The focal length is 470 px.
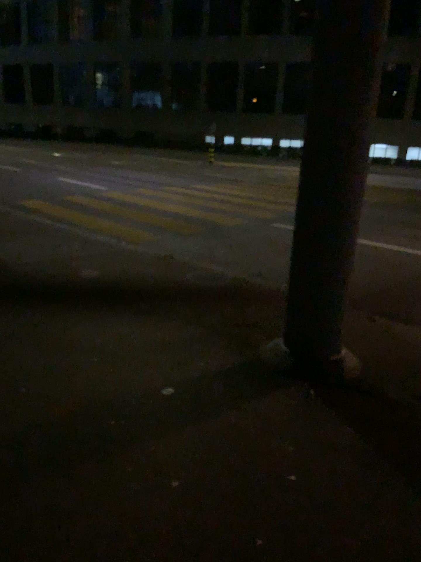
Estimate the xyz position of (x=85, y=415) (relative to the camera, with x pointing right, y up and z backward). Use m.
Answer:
(-0.67, -0.75, -2.54)

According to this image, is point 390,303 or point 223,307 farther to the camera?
point 390,303

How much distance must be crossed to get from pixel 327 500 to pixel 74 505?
104 centimetres

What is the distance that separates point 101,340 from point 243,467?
1.68m

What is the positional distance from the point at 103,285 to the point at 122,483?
2874mm

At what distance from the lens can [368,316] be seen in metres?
4.32

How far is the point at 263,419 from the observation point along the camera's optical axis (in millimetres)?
2559

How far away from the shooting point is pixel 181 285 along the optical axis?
4.80m

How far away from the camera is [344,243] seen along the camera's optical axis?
2869mm

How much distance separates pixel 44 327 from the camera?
3.69 m

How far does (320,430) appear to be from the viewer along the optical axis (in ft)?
8.09

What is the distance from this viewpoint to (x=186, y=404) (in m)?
2.69

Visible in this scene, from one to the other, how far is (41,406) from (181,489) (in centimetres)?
101

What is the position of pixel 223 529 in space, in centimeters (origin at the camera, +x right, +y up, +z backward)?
(5, -98, -182)

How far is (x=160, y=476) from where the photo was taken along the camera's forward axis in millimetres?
2096

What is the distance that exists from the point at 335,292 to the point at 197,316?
1.40m

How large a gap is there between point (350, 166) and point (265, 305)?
1.90m

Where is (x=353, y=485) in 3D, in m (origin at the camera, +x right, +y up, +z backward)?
(0.63, -0.92, -2.06)

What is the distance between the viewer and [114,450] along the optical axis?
2.26 meters
